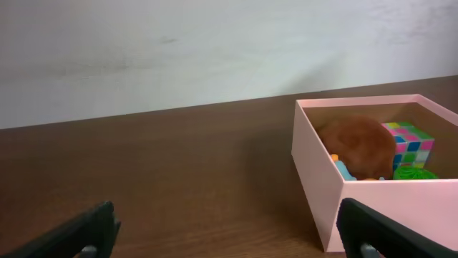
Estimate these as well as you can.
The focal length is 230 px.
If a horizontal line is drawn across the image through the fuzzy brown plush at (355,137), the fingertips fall below it.
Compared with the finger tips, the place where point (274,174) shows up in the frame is higher.
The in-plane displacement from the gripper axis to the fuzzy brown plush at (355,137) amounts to 17.6 cm right and 8.1 cm down.
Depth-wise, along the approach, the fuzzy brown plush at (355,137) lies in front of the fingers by 21.7 cm.
